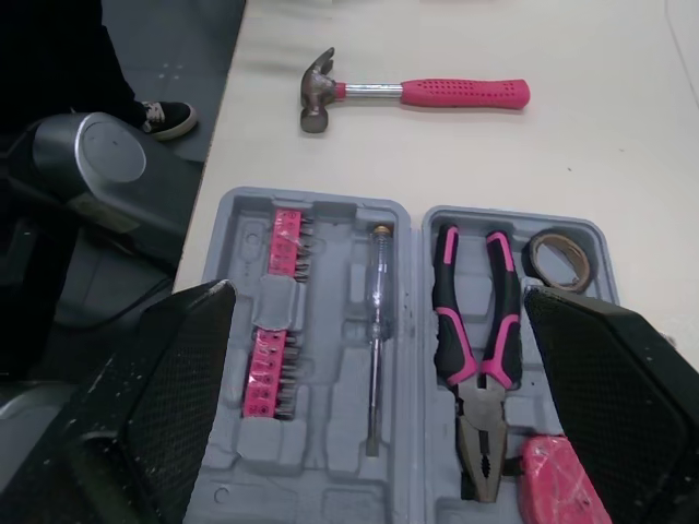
**Please compute the straight-line distance between point (x=227, y=99) and point (x=225, y=318). In millimetres, please. A rough figure will do. Digits only.**
287

**What's the extra depth of point (x=10, y=392) beyond point (x=225, y=318) (millimetres)? A rough figure will do. Digits only.**
190

**Work out how far point (x=265, y=491) is from the camera's viewpoint. In millimetres, please. A rough figure will do. Digits only.**
210

